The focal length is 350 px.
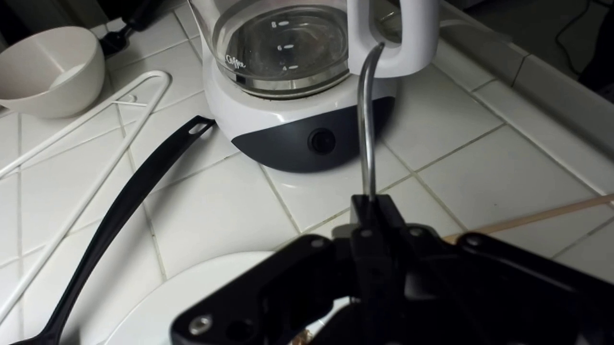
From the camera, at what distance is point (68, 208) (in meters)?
0.335

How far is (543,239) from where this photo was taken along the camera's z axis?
10.15 inches

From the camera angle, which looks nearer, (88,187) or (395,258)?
(395,258)

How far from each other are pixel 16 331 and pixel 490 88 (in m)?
0.463

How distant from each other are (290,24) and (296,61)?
0.073 m

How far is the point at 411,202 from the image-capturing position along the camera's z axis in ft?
0.950

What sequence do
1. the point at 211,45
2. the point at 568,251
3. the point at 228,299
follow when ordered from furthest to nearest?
the point at 211,45 → the point at 568,251 → the point at 228,299

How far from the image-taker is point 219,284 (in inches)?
10.12

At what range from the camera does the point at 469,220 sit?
27.4 centimetres

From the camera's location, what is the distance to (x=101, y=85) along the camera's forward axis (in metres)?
0.401

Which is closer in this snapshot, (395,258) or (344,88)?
(395,258)

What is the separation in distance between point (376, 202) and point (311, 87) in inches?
6.07

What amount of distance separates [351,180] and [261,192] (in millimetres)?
81

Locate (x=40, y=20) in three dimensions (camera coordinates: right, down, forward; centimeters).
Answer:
(-107.7, -61.7, 141.0)

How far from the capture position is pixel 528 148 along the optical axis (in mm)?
304

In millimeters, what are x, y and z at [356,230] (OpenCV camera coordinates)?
(17, 21, 129)

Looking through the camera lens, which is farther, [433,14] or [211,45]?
[211,45]

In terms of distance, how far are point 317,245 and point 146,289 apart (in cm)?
21.9

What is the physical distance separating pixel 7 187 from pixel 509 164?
1.589ft

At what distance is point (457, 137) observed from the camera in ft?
1.053

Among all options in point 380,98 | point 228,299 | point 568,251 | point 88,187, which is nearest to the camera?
point 228,299

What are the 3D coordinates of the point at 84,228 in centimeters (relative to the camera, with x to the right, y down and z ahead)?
(-20.5, 4.9, 32.0)

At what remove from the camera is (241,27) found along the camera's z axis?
0.297m
